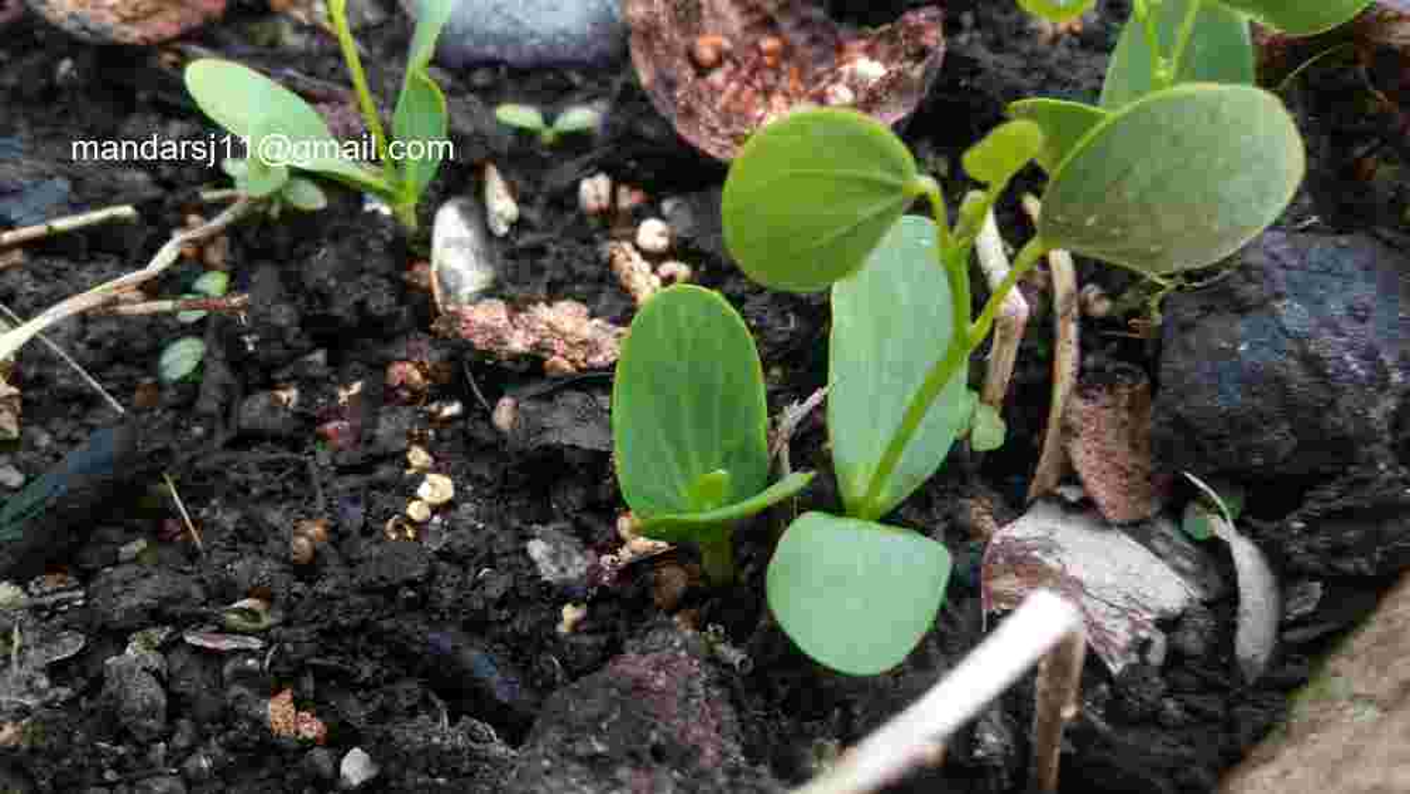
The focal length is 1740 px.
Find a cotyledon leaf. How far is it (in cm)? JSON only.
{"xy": [1176, 179], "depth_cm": 11.5}
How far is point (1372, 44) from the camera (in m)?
0.16
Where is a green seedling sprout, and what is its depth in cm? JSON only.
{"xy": [694, 426], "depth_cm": 13.7}
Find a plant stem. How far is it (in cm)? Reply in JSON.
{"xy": [946, 364], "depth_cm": 12.9}
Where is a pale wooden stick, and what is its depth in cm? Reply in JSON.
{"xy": [1061, 365], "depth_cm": 15.4}
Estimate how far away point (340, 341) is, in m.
0.17
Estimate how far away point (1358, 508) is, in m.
0.14
